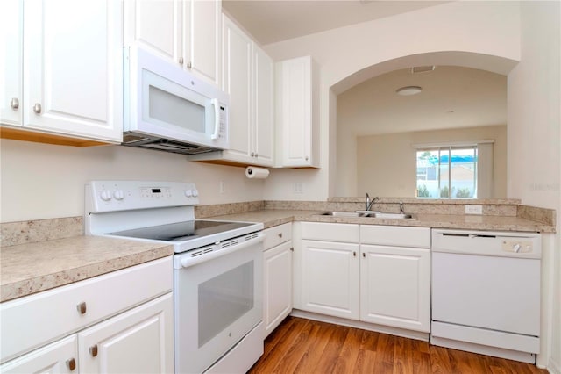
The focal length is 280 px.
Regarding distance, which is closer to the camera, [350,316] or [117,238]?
[117,238]

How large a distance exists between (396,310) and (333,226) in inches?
28.8

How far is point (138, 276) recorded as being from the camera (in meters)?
1.01

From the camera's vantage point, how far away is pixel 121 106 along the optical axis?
1258 millimetres

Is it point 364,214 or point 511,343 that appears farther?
point 364,214

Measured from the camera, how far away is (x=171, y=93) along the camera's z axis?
143 cm

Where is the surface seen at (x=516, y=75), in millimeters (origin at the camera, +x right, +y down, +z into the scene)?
(1837, -862, 2209)

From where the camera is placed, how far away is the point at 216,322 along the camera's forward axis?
54.8 inches

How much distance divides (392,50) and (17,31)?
2522 millimetres

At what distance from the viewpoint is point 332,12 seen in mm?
2441

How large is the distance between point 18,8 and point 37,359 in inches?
42.3

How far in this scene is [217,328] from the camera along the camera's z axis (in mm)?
1396

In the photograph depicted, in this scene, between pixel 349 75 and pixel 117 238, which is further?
pixel 349 75

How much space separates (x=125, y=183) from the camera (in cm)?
154

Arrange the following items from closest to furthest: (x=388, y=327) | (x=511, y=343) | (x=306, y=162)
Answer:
1. (x=511, y=343)
2. (x=388, y=327)
3. (x=306, y=162)

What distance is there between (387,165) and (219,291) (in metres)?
6.42

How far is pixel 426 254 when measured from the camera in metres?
1.94

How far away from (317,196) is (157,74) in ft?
6.01

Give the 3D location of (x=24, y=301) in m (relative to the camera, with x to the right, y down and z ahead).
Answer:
(-0.65, 0.29, 0.72)

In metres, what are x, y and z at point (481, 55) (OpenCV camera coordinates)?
(1.61, -1.05, 2.27)

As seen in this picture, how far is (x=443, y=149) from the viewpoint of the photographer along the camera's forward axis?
669cm

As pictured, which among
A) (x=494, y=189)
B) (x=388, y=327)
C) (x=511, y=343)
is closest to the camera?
(x=511, y=343)

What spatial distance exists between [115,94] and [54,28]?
0.29m
